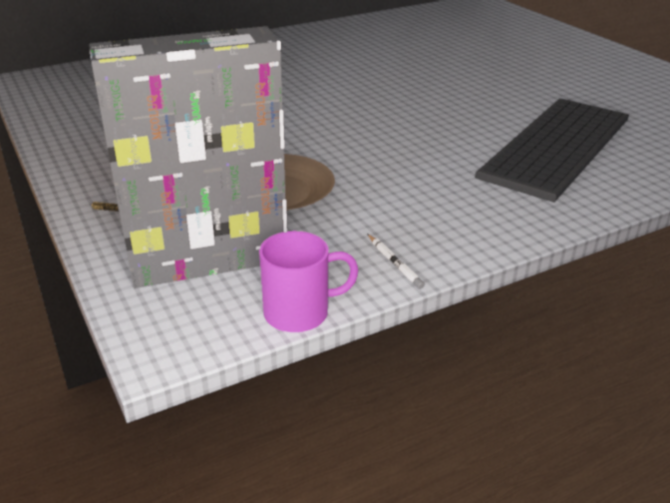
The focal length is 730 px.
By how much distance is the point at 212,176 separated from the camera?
85.1 centimetres

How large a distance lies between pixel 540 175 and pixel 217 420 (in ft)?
3.798

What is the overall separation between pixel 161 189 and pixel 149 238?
0.067m

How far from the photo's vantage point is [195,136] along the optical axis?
817 mm

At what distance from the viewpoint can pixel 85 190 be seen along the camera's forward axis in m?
1.106

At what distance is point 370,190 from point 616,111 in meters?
0.522

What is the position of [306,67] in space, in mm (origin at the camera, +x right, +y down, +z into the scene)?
(-61, -391, 1543)

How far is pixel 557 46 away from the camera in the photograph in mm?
1659

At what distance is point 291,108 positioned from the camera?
4.480 feet

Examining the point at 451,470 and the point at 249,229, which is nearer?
the point at 249,229

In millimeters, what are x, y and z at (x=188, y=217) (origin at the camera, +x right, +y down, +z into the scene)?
(-176, -41, 871)

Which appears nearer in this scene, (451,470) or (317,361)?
(451,470)

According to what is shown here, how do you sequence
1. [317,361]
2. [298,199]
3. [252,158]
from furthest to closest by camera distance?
[317,361] → [298,199] → [252,158]

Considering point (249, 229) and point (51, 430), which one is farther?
point (51, 430)

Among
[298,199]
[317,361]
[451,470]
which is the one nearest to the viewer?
[298,199]

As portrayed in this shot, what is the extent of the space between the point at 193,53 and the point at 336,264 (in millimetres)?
329

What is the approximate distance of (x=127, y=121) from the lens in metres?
0.782

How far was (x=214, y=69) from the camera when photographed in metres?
0.782

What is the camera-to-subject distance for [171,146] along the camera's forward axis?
814 mm

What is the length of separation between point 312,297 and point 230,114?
0.226m

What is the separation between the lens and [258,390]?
2.007 meters

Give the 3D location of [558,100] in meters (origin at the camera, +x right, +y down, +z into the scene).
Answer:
(0.417, -0.282, 1.368)

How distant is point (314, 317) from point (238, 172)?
0.194 meters
